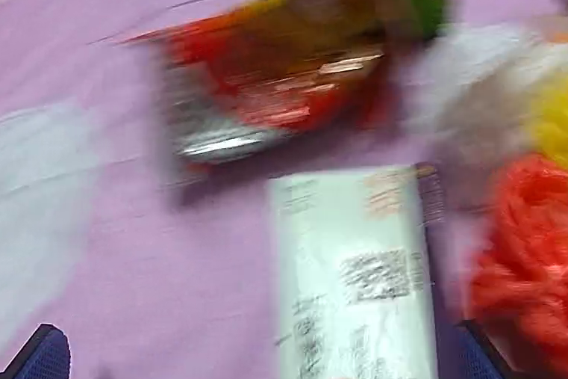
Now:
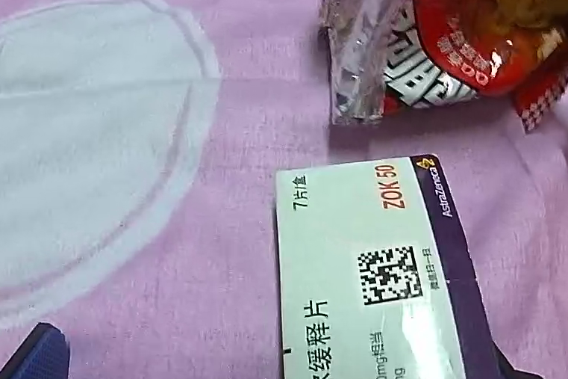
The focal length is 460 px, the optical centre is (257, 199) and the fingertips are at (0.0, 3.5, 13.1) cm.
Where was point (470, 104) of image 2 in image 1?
[296, 141]
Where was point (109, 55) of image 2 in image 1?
[23, 162]
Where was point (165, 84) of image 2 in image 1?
[58, 181]
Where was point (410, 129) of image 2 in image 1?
[250, 178]
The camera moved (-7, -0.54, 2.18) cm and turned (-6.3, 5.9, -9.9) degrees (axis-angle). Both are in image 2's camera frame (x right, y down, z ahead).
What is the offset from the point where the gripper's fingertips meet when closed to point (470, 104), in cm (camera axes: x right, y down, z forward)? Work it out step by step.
In image 1: (296, 141)
Lens distortion: too large to triangulate
Depth by eye ≈ 15.7 cm
Right of the camera ≈ 8.0 cm
Down from the camera ≈ -3.6 cm
From the fingertips = (right, down, depth) − fingertips = (8.0, -3.6, 15.7) − (0.0, 3.5, 13.1) = (8.0, -7.1, 2.6) cm
Between the fingers? no
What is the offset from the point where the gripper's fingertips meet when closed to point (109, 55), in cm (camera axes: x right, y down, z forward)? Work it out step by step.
In image 1: (23, 162)
Lens distortion: too large to triangulate
Depth by eye ≈ 17.1 cm
Right of the camera ≈ -5.9 cm
Down from the camera ≈ -5.7 cm
From the fingertips = (right, down, depth) − fingertips = (-5.9, -5.7, 17.1) − (0.0, 3.5, 13.1) = (-5.9, -9.2, 4.0) cm
Between the fingers? no
